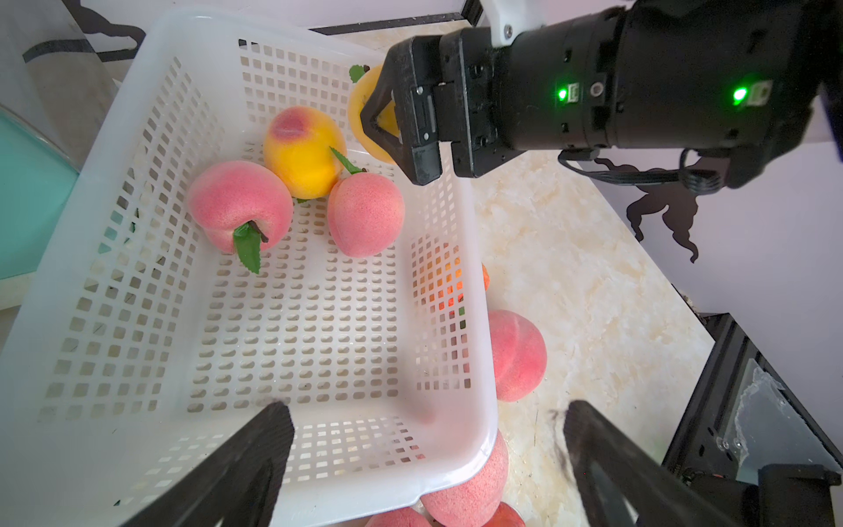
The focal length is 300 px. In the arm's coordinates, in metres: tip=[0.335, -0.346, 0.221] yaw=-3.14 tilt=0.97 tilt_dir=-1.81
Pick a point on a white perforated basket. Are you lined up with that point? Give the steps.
White perforated basket: at (452, 460)
Where the gripper would land, going straight down: (351, 413)
Error right in the picture ≈ 0.057 m
Error up in the picture ≈ -0.024 m
Picture right, in the arm's axes = (cos(yaw), sin(yaw)) = (cos(-3.14), sin(-3.14)) = (-1.000, -0.002)
Picture up, in the arm's axes = (-sin(yaw), cos(yaw)) = (0.002, -1.000)
Move = error right · picture right + error up · picture up = 0.057 · (-1.000, -0.002) + (-0.024) · (0.002, -1.000) = (-0.057, 0.024) m
New position = tip + move = (0.335, -0.346) + (-0.057, 0.024) = (0.278, -0.322) m
Length of the move = √((-0.057)² + 0.024²) = 0.062 m
Lined up (within 0.02 m)? 0.062 ≥ 0.02, so no
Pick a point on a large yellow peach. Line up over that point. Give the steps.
Large yellow peach: at (360, 103)
Where the gripper would land, going straight down: (351, 413)
Error right in the picture ≈ -0.030 m (measured parallel to the ground, though from here the point appears right of the landing spot)
Error up in the picture ≈ 0.186 m
Picture right, in the arm's axes = (cos(yaw), sin(yaw)) = (cos(-3.14), sin(-3.14)) = (-1.000, -0.002)
Picture up, in the arm's axes = (-sin(yaw), cos(yaw)) = (0.002, -1.000)
Move = error right · picture right + error up · picture up = -0.030 · (-1.000, -0.002) + 0.186 · (0.002, -1.000) = (0.030, -0.186) m
New position = tip + move = (0.335, -0.346) + (0.030, -0.186) = (0.365, -0.532) m
Length of the move = √(0.030² + (-0.186)²) = 0.188 m
Lined up already (within 0.02 m)? 0.188 ≥ 0.02, so no
